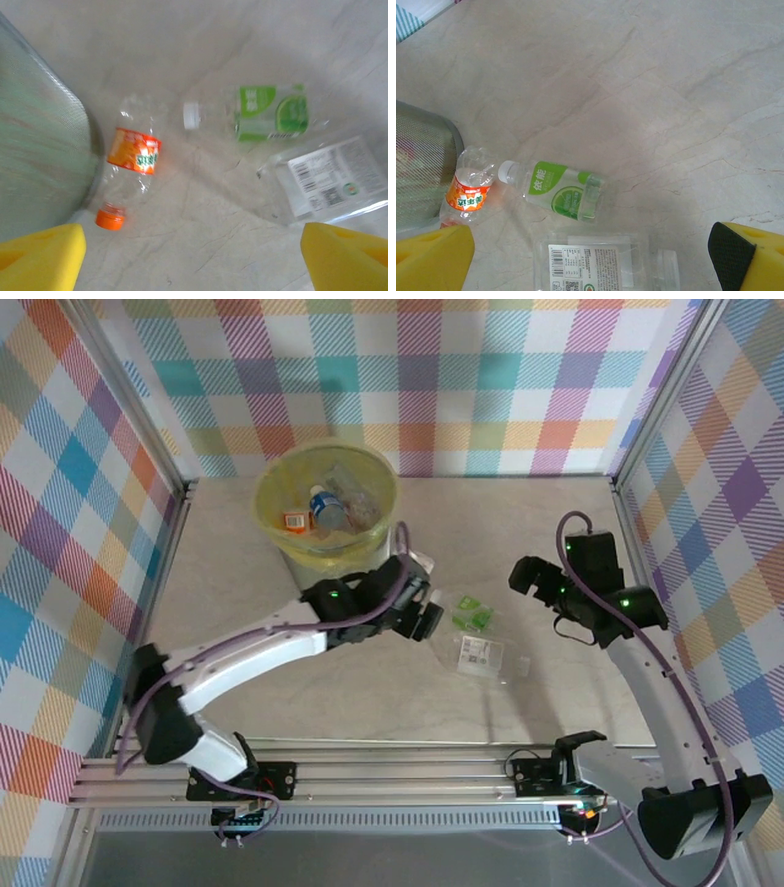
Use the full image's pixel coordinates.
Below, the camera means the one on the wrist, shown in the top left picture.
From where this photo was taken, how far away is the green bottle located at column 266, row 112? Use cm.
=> 25.8cm.
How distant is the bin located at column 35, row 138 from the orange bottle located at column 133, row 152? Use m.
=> 0.097m.
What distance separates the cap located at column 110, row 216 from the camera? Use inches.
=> 10.2in.
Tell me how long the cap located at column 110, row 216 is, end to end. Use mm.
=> 29mm.
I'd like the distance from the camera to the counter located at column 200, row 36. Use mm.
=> 357mm.
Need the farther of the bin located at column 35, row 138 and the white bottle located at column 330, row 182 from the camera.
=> The white bottle.
